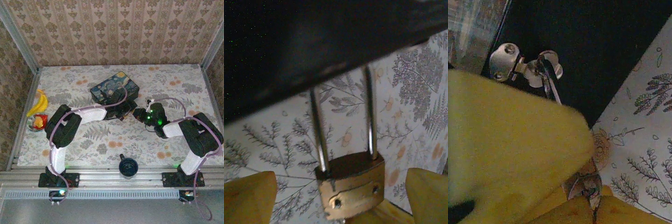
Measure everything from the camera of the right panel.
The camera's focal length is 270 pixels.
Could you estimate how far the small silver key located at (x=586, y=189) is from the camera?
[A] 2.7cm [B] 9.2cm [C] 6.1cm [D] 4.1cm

[B] 9.2cm

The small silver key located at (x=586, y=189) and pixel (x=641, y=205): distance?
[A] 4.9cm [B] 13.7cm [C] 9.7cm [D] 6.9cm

[D] 6.9cm

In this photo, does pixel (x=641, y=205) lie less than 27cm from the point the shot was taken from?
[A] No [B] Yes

[B] Yes

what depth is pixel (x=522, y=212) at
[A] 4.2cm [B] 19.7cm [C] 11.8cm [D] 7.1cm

[D] 7.1cm

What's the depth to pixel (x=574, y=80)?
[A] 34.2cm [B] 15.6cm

[B] 15.6cm

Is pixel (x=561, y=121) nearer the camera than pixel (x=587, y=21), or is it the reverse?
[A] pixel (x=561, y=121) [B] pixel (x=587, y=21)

[A] pixel (x=561, y=121)

